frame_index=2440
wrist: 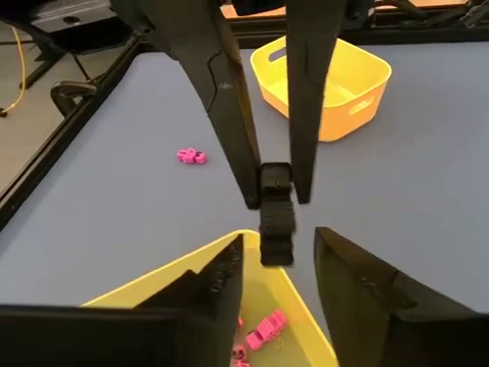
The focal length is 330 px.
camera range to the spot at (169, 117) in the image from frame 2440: 45.3 centimetres
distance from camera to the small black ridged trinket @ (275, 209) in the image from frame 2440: 10.7 centimetres
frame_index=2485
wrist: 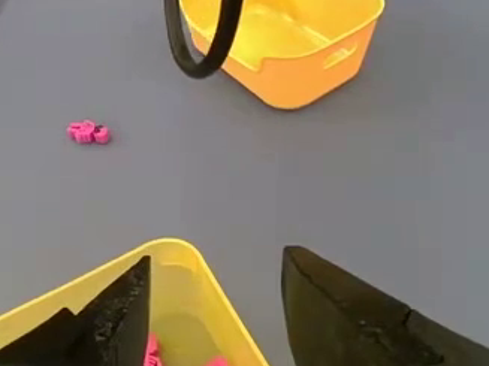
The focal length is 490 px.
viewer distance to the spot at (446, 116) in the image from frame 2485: 36.7 centimetres
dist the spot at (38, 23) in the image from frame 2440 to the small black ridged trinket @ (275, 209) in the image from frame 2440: 11.4 centimetres
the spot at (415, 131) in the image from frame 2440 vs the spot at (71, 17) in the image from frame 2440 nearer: the spot at (71, 17) in the image from frame 2440
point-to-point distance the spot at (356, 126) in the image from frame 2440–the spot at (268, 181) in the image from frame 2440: 28.8 centimetres
